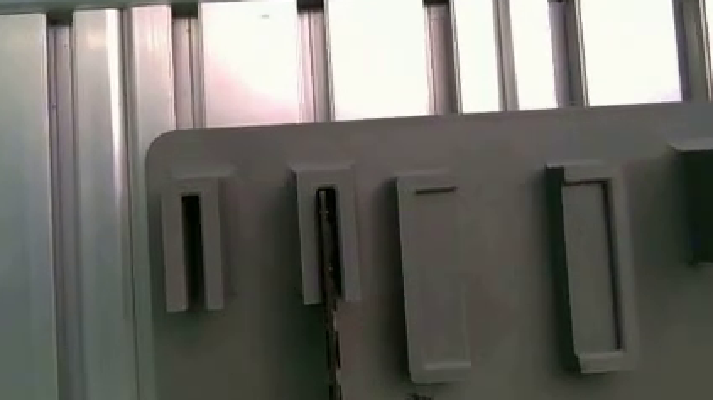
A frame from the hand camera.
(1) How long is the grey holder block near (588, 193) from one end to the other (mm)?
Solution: about 58 millimeters
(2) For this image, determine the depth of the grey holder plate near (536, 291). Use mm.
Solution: about 197 millimeters
